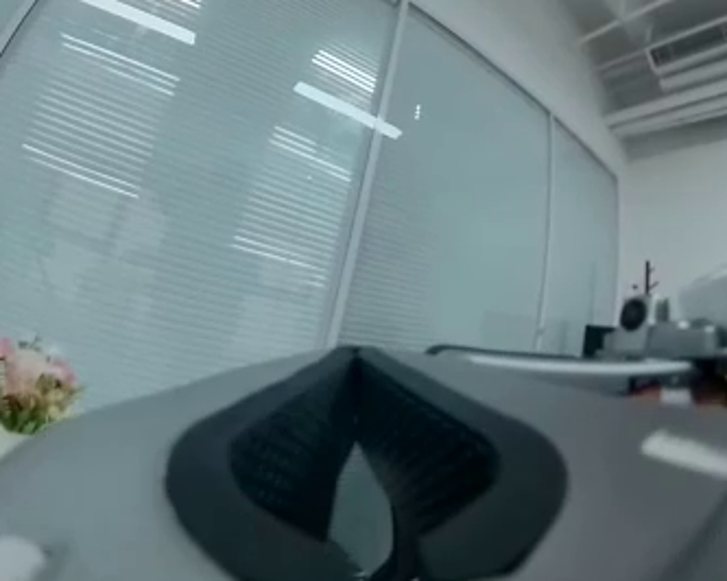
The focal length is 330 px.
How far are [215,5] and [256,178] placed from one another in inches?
22.22

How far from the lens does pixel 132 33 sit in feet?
1.900

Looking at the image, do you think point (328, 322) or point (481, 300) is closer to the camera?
point (328, 322)

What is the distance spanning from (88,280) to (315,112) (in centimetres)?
78.6

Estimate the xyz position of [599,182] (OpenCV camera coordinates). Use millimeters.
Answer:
(1570, -615, 1842)

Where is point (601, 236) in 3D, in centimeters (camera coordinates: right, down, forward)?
(152.6, -25.7, 186.7)

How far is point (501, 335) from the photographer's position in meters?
1.395

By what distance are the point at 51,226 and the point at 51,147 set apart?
0.195 meters

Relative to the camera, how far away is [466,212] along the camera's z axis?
4.032ft

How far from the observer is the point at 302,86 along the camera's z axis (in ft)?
2.799

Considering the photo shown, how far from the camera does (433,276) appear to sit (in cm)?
117.5

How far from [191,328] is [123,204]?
359 millimetres

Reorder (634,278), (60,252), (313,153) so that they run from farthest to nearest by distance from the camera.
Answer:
(634,278) > (313,153) > (60,252)

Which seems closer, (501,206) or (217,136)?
(217,136)

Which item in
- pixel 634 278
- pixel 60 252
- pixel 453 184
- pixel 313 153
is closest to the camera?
pixel 60 252

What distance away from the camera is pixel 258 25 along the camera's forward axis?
747mm

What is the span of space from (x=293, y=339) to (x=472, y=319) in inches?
27.85

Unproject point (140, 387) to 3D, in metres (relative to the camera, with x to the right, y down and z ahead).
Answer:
(-0.554, 0.278, 0.766)

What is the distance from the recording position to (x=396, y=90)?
101.5 centimetres

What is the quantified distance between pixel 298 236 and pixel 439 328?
619 millimetres

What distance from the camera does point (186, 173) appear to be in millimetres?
741

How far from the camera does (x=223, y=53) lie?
2.360 feet
